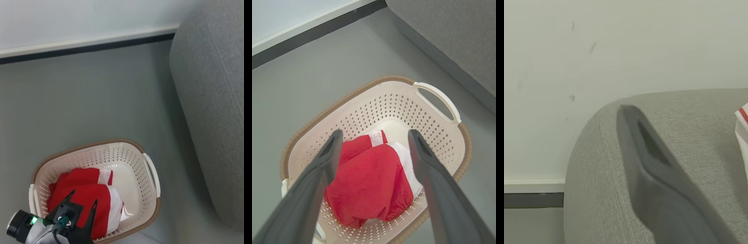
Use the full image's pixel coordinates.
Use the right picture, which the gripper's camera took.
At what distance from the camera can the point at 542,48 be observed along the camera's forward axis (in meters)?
0.56

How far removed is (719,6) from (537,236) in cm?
51.4

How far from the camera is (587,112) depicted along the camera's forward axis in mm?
636

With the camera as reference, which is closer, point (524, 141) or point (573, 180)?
point (573, 180)

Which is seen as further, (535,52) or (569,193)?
(535,52)

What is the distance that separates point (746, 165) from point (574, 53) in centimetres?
35.6

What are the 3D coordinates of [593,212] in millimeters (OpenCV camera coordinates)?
(-33, 90, 361)

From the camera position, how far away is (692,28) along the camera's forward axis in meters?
0.59

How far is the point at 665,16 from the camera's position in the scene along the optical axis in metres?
0.58

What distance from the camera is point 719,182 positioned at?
1.067 feet

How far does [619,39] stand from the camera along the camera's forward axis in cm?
58.2

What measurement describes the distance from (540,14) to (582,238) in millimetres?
343

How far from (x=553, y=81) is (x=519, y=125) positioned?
0.11 m

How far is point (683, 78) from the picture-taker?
63.6 centimetres

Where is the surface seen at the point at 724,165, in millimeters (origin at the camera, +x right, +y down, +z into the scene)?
(86, 39, 343)

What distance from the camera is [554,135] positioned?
0.65 metres

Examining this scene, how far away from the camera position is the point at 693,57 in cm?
62.0

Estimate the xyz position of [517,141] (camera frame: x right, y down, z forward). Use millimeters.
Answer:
(-200, 37, 640)

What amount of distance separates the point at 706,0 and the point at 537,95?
30.9 centimetres

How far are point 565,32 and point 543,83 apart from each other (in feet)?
0.31

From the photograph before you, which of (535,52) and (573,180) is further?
(535,52)
